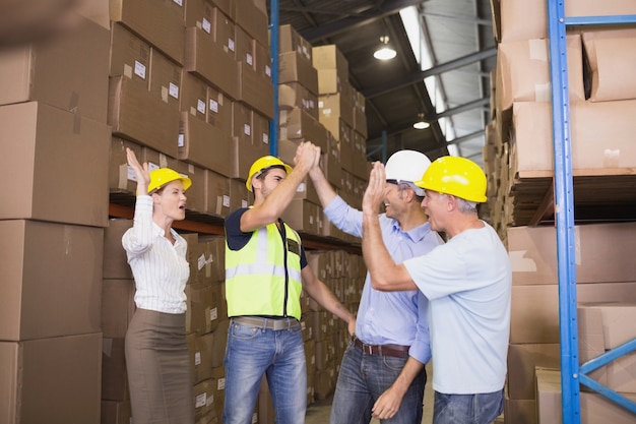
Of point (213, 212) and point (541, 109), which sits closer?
point (541, 109)

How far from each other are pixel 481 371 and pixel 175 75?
2.75m

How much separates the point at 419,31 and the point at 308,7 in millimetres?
3407

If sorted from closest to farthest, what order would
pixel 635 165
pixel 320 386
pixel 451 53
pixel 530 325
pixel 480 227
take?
pixel 480 227 → pixel 635 165 → pixel 530 325 → pixel 320 386 → pixel 451 53

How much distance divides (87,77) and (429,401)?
5.08m

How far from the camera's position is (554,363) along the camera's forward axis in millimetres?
3711

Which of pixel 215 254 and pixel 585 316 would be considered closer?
pixel 585 316

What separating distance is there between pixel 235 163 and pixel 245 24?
1.24 meters

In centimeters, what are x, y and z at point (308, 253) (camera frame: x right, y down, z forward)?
(-11, 45, 702)

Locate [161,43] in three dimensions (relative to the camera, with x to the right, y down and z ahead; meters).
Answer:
(-0.94, -1.02, 3.87)

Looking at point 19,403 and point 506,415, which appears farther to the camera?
point 506,415

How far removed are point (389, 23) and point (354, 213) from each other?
821 centimetres

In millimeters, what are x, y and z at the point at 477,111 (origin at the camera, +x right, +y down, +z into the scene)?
(4466, -2825, 18047)

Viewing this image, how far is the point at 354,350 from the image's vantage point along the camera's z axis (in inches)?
111

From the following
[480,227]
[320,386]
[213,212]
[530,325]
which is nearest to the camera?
[480,227]

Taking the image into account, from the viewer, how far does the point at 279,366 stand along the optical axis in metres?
3.12

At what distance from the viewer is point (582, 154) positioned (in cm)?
293

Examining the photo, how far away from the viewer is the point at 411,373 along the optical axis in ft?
8.18

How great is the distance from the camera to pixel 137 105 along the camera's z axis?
11.6 ft

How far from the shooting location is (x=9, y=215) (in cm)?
271

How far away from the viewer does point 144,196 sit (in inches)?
115

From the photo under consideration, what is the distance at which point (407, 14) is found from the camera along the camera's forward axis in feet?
36.0

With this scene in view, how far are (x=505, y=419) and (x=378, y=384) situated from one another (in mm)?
1624
